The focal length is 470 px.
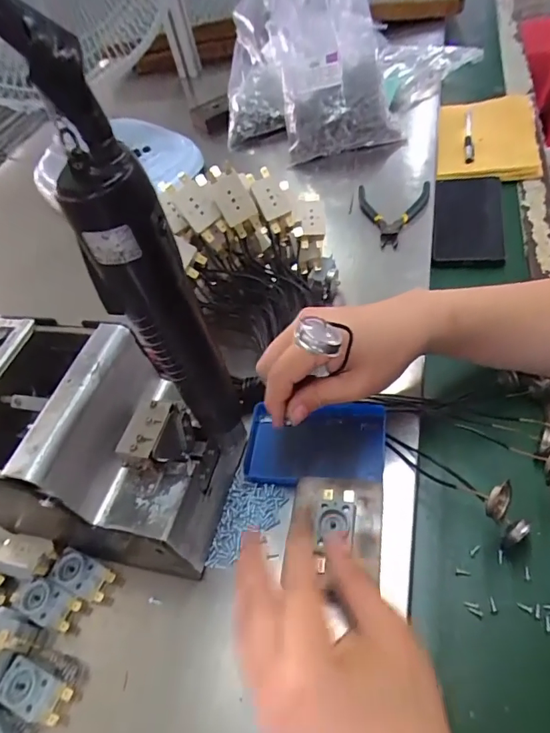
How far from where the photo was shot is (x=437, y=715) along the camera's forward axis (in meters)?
0.22

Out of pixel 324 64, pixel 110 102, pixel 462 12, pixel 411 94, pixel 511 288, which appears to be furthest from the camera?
pixel 110 102

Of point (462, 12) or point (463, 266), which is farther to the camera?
point (462, 12)

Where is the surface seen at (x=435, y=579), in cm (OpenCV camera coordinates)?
(11.4, 15.2, 33.5)

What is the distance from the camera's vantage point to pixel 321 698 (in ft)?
0.73

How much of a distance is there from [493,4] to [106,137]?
52.85 inches

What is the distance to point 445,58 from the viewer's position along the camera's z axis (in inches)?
33.23

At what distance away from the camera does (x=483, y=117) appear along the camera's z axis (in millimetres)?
806

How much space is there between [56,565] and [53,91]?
13.16 inches

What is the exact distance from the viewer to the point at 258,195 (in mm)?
418

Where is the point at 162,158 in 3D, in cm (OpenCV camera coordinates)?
(-17.1, -31.7, 71.8)

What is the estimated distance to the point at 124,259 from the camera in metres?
0.20

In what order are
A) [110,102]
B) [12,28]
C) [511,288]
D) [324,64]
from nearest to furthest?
[12,28], [511,288], [324,64], [110,102]

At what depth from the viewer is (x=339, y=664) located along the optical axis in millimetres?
230

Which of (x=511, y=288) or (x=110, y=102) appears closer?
(x=511, y=288)

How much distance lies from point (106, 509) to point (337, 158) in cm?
62.8

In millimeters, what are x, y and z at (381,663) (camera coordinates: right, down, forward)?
(53, 147, 233)

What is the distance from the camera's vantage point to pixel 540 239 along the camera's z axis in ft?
1.77

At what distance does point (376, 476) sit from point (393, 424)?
5.1 cm

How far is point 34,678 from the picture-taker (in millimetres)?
316

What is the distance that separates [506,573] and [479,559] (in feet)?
0.06

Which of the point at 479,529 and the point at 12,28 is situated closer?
the point at 12,28

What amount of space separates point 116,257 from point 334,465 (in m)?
0.26
